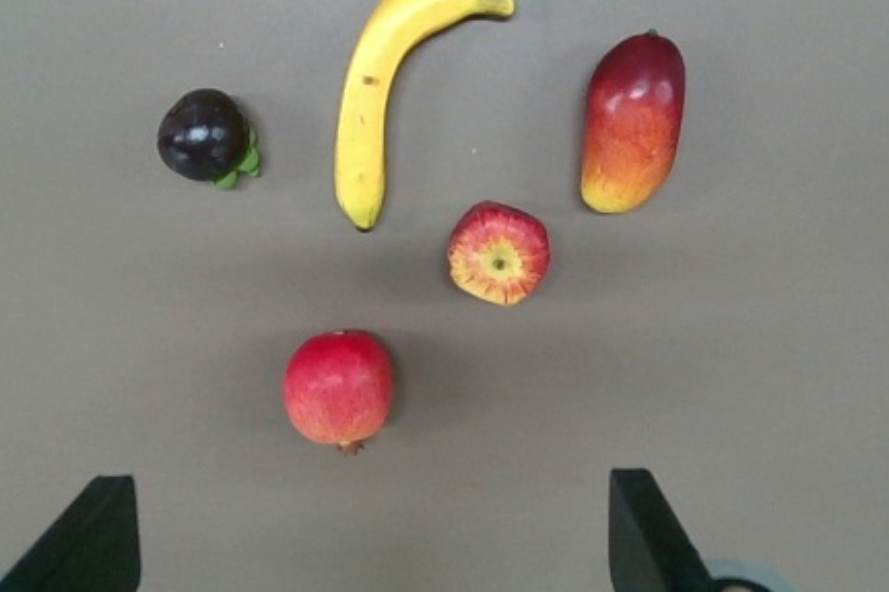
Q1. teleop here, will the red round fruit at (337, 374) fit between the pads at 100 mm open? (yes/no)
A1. yes

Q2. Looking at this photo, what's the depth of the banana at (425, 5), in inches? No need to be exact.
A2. about 21 in

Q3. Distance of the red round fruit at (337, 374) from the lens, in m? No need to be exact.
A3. about 0.54 m

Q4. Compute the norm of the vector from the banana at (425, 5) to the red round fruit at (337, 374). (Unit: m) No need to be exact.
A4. about 0.25 m

